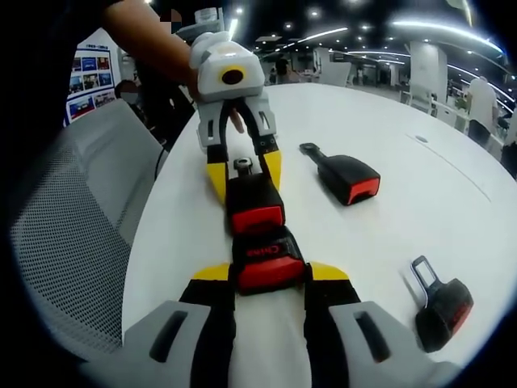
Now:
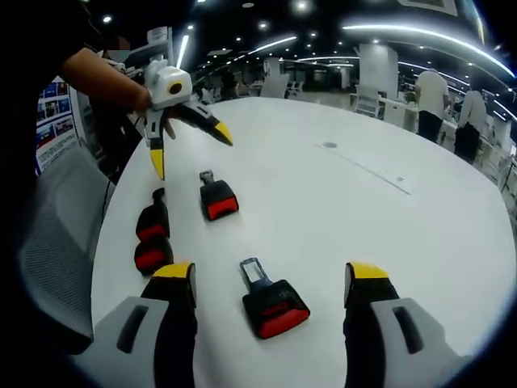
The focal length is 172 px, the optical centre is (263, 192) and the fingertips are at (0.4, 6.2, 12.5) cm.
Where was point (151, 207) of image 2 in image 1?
[238, 180]
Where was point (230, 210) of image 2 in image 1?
[368, 194]
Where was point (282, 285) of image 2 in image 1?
[458, 286]
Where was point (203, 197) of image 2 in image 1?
[339, 174]
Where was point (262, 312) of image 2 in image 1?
[453, 318]
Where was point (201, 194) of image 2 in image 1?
[324, 169]
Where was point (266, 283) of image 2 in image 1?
[439, 285]
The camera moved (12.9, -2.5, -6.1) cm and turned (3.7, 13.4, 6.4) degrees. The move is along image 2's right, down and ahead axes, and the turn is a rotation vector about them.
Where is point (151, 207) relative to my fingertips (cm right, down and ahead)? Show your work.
Same point in image 1: (238, 180)
Lens distortion: too large to triangulate
Estimated depth ~ 24.4 cm
Right of the camera ~ -19.0 cm
Down from the camera ~ 2.6 cm
From the fingertips = (right, down, depth) - fingertips = (-19.0, 2.6, 24.4) - (0.4, 6.2, 12.5) = (-19.4, -3.6, 11.9) cm
Between the fingers? no
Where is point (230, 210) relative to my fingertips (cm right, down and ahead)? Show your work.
Same point in image 1: (368, 194)
Lens distortion: too large to triangulate
Estimated depth ~ 25.3 cm
Right of the camera ~ -5.0 cm
Down from the camera ~ 2.8 cm
From the fingertips = (right, down, depth) - fingertips = (-5.0, 2.8, 25.3) - (0.4, 6.2, 12.5) = (-5.4, -3.4, 12.8) cm
Between the fingers? no
